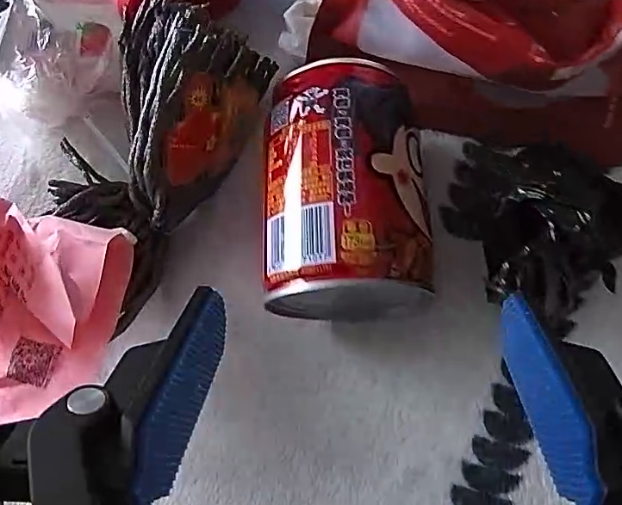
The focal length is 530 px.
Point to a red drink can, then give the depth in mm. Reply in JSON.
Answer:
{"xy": [346, 188], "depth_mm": 173}

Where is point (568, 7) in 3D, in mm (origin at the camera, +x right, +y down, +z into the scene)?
(85, -79, 147)

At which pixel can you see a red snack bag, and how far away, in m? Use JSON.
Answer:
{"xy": [493, 16], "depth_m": 0.133}

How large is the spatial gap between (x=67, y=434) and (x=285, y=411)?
144mm

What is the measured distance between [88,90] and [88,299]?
11.1cm

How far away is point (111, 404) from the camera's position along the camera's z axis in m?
0.084

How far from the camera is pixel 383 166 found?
178mm

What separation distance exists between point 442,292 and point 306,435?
0.083 meters

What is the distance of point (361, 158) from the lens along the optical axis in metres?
0.177

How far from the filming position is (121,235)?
0.204m

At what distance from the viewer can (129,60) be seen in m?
0.204

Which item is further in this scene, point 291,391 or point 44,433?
point 291,391

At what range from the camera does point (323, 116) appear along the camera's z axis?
0.599 feet

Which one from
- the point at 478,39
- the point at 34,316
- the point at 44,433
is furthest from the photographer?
the point at 34,316

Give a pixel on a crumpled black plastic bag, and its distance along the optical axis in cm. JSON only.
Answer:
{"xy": [544, 223], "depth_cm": 17.4}

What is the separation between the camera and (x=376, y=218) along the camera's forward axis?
0.562 ft

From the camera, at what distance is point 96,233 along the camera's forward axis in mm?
194

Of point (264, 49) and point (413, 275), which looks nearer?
point (413, 275)

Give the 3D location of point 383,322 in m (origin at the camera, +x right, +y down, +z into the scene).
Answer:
(0.030, 0.029, 0.219)

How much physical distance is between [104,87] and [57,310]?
0.379 feet
